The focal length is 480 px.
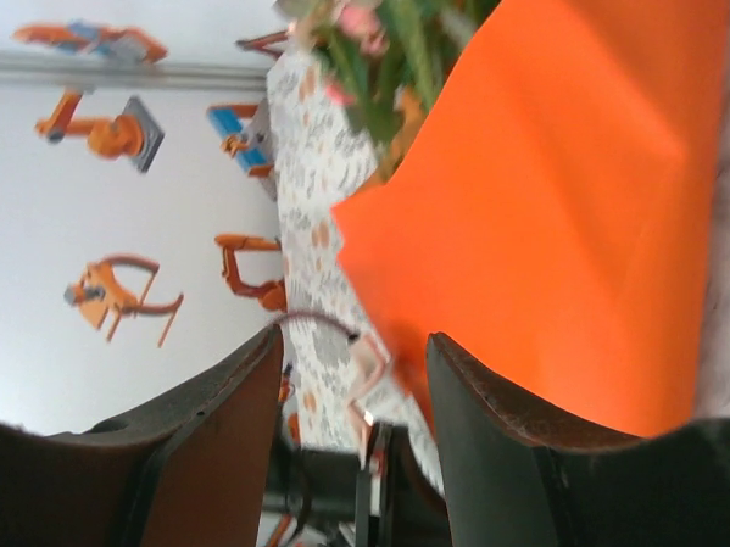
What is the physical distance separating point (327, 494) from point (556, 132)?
30.4cm

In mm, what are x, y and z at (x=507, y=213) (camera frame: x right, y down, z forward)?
(73, -31, 247)

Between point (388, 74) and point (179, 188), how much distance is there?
59.4 cm

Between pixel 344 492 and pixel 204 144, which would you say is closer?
pixel 344 492

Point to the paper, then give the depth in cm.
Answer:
(551,207), 22.7 cm

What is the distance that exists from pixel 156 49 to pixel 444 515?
28.94 inches

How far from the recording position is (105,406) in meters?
0.81

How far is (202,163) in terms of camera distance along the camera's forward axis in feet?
2.79

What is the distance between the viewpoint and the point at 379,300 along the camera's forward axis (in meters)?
0.39

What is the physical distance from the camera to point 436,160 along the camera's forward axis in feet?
0.91

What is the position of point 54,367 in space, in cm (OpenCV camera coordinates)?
(-51.4, 15.5, 77.7)

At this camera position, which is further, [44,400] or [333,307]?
[44,400]

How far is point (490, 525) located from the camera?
0.248 ft

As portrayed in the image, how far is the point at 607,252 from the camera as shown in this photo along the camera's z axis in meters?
0.21

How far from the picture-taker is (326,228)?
0.64 metres

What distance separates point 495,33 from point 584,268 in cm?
11.6

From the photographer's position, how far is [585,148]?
0.21 meters

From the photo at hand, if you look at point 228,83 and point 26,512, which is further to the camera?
point 228,83
